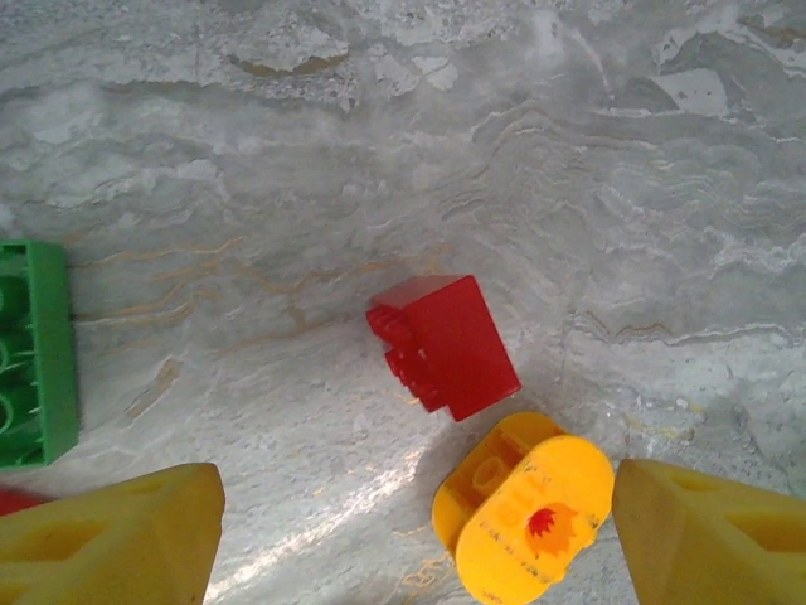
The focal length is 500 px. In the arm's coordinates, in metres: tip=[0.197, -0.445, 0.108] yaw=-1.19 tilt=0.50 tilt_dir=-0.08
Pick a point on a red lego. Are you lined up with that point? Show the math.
Red lego: pixel (446, 353)
Where the gripper would land: (359, 400)
Offset right in the image ≈ 0.013 m
Offset up in the image ≈ 0.023 m
Image right, in the arm's axes = (cos(yaw), sin(yaw)) = (cos(-1.19), sin(-1.19)) = (0.372, -0.928)
Image up, in the arm's axes = (-sin(yaw), cos(yaw)) = (0.928, 0.372)
Move = offset right · image right + offset up · image up = 0.013 · (0.372, -0.928) + 0.023 · (0.928, 0.372) = (0.026, -0.004) m
Goal = tip + move = (0.197, -0.445) + (0.026, -0.004) = (0.223, -0.449) m
Length of the move = √(0.026² + (-0.004)²) = 0.026 m
Lined up (within 0.02 m)? 0.026 ≥ 0.02, so no
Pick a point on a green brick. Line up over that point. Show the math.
Green brick: pixel (38, 359)
Where the gripper would land: (359, 400)
Offset right in the image ≈ -0.092 m
Offset up in the image ≈ 0.020 m
Image right, in the arm's axes = (cos(yaw), sin(yaw)) = (cos(-1.19), sin(-1.19)) = (0.372, -0.928)
Image up, in the arm's axes = (-sin(yaw), cos(yaw)) = (0.928, 0.372)
Move = offset right · image right + offset up · image up = -0.092 · (0.372, -0.928) + 0.020 · (0.928, 0.372) = (-0.016, 0.093) m
Goal = tip + move = (0.197, -0.445) + (-0.016, 0.093) = (0.181, -0.352) m
Length of the move = √((-0.016)² + 0.093²) = 0.094 m
Already lined up (within 0.02 m)? 0.094 ≥ 0.02, so no
